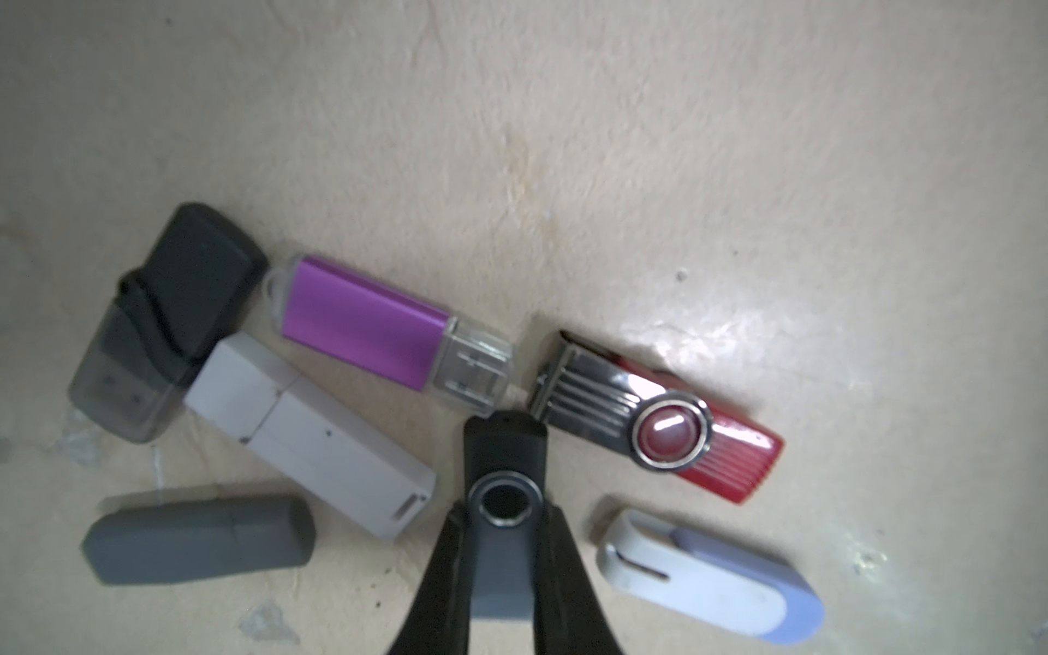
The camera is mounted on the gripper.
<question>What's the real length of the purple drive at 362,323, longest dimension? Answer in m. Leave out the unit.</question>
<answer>0.050</answer>
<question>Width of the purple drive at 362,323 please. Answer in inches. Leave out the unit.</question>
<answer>0.7</answer>
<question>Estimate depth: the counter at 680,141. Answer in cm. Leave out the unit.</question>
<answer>6.8</answer>
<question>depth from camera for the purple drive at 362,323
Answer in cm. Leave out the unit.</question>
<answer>7.1</answer>
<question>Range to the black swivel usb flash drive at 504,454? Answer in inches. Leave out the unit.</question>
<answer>3.1</answer>
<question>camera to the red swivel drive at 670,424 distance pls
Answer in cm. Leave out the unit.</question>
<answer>7.5</answer>
